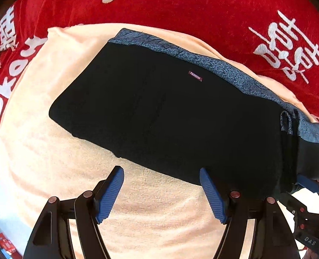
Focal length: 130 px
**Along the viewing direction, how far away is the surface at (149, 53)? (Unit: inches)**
I'd estimate 8.8 in.

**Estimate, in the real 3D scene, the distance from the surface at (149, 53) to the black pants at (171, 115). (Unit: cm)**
My estimate is 13.3 cm.

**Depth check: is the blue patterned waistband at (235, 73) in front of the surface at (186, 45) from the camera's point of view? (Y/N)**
Y

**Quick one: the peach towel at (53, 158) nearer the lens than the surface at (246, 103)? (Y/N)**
Y

